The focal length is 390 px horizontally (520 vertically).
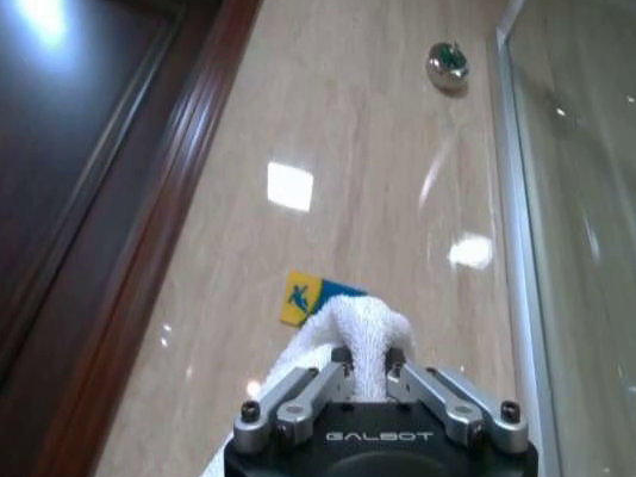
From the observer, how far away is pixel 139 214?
55.1 centimetres

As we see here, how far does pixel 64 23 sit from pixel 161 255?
0.571 m

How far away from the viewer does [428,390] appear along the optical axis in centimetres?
14.8

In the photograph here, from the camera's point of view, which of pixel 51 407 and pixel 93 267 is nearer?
pixel 51 407

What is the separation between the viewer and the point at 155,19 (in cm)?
88.9

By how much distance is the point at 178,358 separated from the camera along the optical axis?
0.493 m

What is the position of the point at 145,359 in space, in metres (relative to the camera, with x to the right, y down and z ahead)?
(-0.209, 0.111, 0.487)

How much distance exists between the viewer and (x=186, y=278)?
0.538 metres

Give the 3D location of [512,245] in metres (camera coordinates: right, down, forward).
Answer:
(0.335, 0.008, 0.634)

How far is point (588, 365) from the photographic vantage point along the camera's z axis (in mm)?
492

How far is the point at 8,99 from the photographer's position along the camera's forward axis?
73.1cm

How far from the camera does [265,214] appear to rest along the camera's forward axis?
600 millimetres

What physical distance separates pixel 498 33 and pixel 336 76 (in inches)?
16.47

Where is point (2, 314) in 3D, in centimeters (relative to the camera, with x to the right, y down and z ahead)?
(-44.9, 8.1, 58.2)

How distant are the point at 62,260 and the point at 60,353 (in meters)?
0.116

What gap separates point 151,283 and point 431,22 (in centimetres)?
74.3

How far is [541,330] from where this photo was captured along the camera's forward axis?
1.788ft

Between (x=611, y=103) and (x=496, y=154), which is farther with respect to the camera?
(x=496, y=154)

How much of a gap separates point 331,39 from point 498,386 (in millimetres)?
582

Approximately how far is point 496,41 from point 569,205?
42.7 cm

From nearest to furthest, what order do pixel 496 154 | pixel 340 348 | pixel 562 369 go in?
pixel 340 348, pixel 562 369, pixel 496 154

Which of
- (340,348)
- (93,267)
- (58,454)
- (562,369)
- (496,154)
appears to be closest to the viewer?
(340,348)

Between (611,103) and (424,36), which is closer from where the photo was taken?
(611,103)
